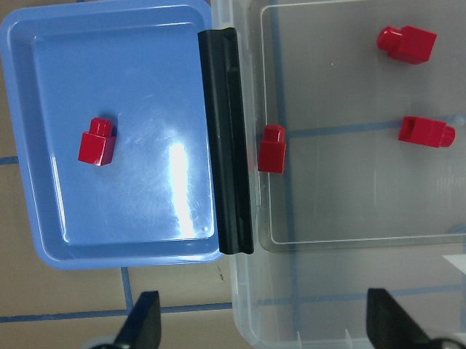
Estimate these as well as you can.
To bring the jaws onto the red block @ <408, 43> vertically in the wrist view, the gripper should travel 7 inches up.
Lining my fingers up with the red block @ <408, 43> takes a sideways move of 7 inches to the right.
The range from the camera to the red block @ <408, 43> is 15 inches.
